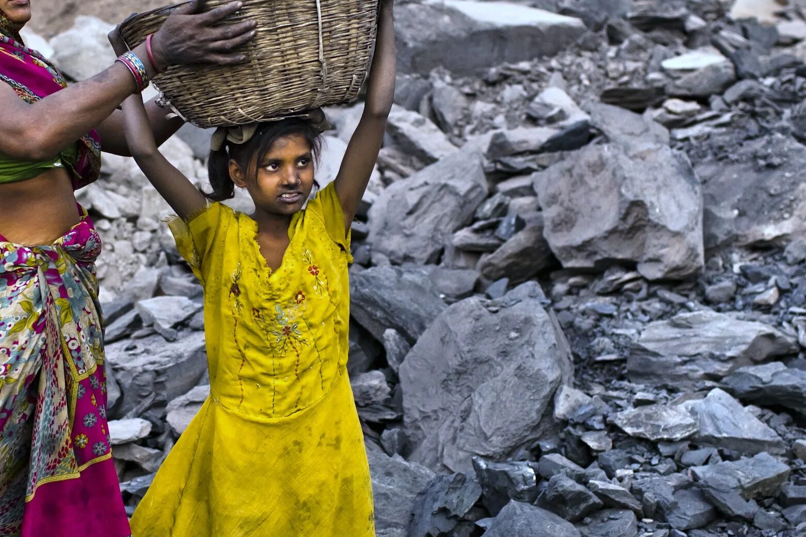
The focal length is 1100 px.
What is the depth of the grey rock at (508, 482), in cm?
345.1
